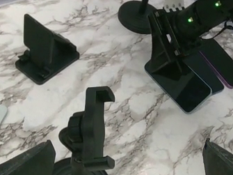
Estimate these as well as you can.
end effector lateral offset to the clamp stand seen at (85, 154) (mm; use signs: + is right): -41
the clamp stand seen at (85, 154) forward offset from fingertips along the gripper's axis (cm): 4.5
